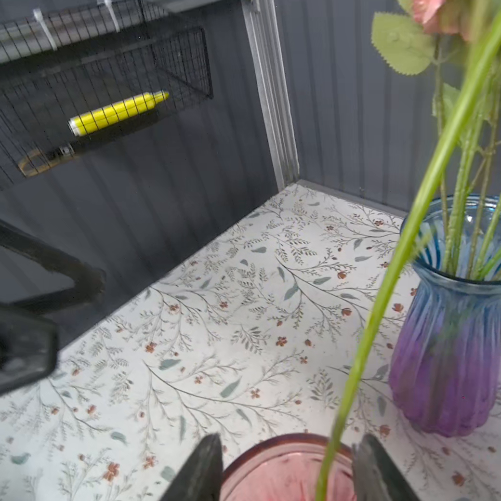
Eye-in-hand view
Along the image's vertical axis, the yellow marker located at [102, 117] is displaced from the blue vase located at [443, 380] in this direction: up.
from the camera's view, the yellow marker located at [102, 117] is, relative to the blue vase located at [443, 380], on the left.
